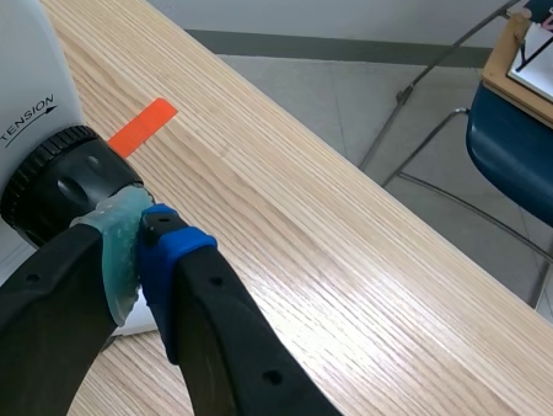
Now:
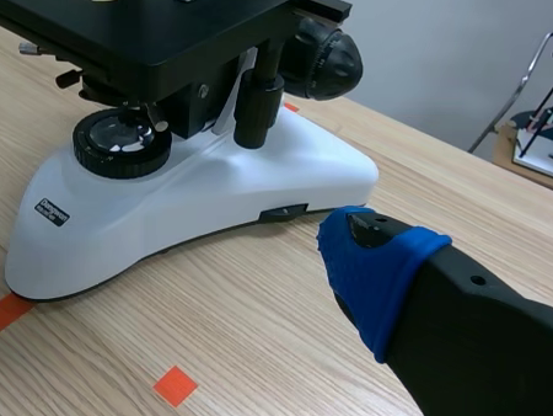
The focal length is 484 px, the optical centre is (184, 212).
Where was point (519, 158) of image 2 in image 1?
[515, 71]
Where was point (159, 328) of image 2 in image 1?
out of view
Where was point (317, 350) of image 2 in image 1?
out of view
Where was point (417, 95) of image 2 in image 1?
out of view
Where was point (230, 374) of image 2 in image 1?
out of view
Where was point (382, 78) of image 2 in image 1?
out of view
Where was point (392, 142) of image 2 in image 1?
[290, 174]
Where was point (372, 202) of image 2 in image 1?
hidden
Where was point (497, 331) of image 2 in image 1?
on the gripper
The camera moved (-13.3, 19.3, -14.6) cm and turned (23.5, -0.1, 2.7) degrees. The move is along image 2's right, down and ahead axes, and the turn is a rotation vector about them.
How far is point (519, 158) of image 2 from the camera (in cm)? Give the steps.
In image 1: (515, 71)
Lens distortion: too large to triangulate
Depth ≈ 101.1 cm
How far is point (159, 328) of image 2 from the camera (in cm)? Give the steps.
In image 1: out of view, so can't triangulate
Depth ≈ 31.5 cm
